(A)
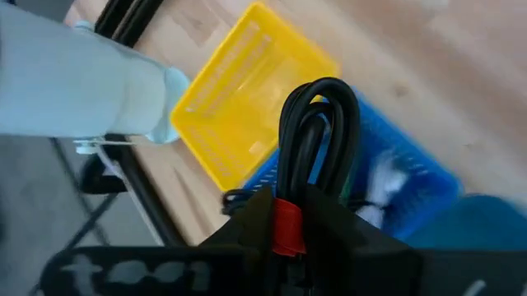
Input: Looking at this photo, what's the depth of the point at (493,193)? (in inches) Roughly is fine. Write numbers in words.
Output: Eight inches
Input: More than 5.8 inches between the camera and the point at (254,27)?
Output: Yes
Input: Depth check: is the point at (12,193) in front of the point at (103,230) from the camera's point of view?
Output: No
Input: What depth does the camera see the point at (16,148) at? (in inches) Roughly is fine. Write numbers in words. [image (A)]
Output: Eighty-nine inches
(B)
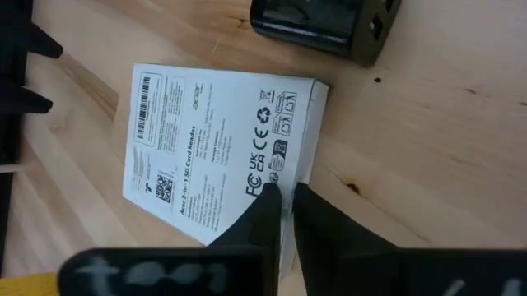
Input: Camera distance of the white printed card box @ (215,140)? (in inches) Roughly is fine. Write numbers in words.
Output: Five inches
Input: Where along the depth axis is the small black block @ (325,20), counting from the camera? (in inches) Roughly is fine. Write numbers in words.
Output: Three inches
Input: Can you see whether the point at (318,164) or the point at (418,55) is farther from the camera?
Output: The point at (318,164)
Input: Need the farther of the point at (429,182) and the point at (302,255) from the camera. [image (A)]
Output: The point at (429,182)
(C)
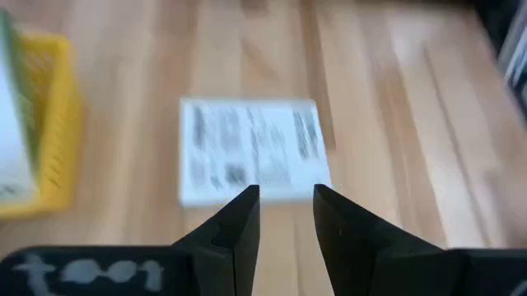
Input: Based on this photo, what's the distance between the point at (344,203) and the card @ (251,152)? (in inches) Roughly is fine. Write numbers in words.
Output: Five inches
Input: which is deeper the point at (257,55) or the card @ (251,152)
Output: The point at (257,55)
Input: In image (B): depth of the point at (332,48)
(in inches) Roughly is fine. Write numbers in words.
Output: Three inches
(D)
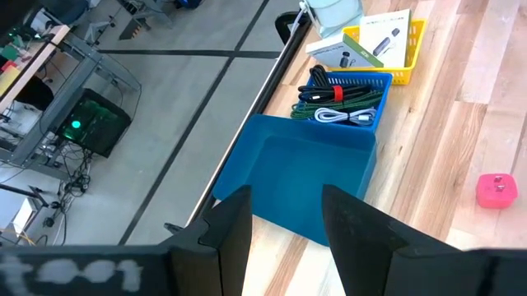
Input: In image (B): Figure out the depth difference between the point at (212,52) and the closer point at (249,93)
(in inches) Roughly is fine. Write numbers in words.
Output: One inch
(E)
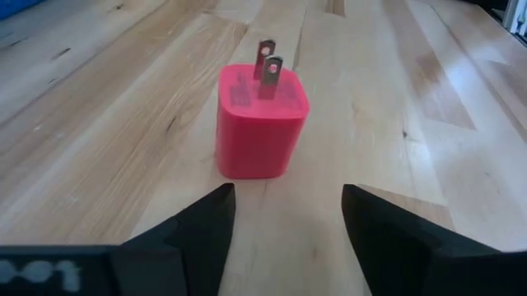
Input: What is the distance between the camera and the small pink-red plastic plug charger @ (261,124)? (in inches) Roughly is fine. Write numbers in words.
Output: Four inches
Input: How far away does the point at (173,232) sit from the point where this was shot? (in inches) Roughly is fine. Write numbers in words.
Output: Three inches
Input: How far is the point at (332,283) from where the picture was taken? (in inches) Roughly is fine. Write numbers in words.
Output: Four inches
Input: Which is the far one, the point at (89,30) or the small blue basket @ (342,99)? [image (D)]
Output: The point at (89,30)
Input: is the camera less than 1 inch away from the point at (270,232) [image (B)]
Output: No
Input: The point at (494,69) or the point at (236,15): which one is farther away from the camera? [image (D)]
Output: The point at (236,15)
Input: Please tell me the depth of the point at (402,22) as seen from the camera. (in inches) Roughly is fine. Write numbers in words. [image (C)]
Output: Thirteen inches
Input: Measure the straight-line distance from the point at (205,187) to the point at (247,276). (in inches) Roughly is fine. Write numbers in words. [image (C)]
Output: Five inches
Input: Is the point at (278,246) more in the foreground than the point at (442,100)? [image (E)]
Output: Yes
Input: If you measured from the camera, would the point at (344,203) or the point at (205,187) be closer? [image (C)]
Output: The point at (344,203)
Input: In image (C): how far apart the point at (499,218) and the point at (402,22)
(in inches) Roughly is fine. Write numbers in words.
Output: Ten inches
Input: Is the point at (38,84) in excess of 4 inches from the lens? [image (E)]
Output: Yes
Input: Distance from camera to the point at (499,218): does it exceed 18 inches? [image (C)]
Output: No
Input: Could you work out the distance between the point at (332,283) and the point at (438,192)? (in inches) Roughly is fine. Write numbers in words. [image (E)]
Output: Three inches
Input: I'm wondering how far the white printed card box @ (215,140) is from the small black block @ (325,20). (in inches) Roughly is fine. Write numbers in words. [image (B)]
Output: Three inches
